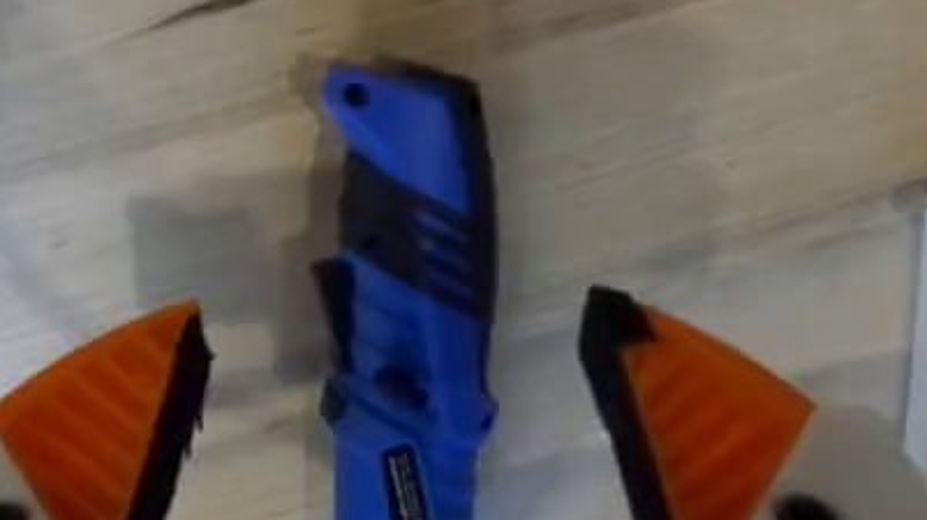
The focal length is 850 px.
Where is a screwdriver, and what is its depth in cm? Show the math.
Location: (405, 380)
Endpoints: (331, 376), (486, 376)
Size in the image = 486 - 331 = 155 px
Real size ≈ 4.6 cm
Distance from the camera = focal length * real size / size in the image = 850 * 4.6 / 155 = 25.2 cm
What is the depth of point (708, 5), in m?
0.257
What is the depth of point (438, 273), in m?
0.234
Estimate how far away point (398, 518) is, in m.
0.254
